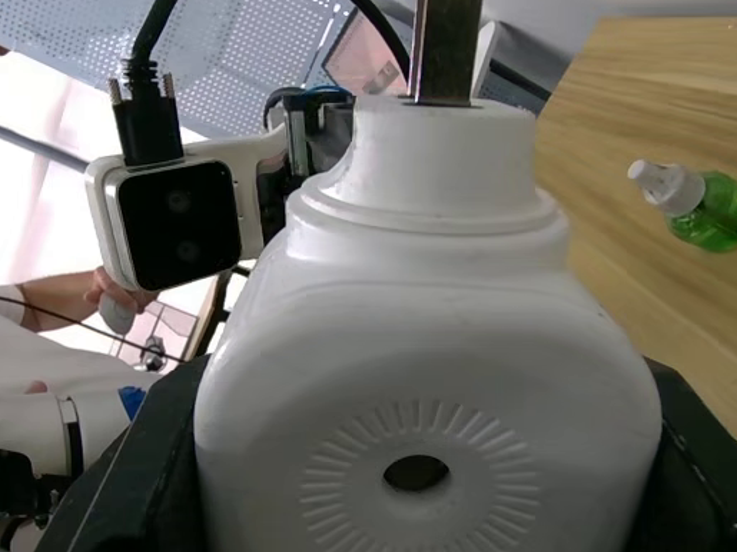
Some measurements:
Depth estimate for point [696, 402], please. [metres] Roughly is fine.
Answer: 0.07 metres
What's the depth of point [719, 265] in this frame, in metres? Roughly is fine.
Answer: 0.36 metres
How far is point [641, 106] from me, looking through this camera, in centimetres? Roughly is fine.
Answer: 50 centimetres
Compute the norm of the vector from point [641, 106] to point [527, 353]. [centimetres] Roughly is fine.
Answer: 51 centimetres
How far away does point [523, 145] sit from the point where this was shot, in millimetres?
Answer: 66 millimetres
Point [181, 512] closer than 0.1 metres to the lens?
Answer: yes
